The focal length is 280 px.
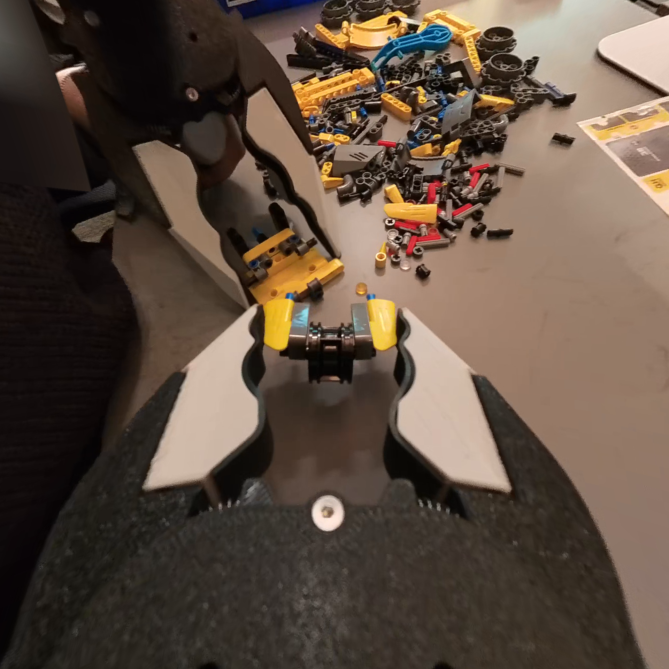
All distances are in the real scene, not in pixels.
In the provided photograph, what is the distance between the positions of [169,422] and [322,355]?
0.068 metres

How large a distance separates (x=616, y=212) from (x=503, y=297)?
11.2 centimetres

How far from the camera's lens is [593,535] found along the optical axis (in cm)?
5.3

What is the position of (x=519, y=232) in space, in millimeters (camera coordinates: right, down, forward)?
(132, -73, 201)

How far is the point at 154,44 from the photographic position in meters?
0.135

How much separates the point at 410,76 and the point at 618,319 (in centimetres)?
28.8

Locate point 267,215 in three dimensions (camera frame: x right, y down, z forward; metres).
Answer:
(-0.056, -0.099, 0.234)

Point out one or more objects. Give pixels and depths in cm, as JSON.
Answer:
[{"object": "printed sticker sheet", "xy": [637, 145], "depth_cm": 22.1}, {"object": "wheel sub-assembly", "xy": [327, 331], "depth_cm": 13.5}]

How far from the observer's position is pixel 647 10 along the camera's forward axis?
30.8 centimetres

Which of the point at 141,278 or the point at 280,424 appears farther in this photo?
the point at 141,278

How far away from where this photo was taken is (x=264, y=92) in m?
0.157

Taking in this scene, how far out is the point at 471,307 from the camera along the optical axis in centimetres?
18.1

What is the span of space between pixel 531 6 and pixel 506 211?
329 millimetres

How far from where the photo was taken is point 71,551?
5.0 centimetres

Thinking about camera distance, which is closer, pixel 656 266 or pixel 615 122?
pixel 656 266

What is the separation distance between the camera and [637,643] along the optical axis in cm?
11.2

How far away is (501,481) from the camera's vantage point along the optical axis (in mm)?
61

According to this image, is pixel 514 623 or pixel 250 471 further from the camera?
pixel 250 471
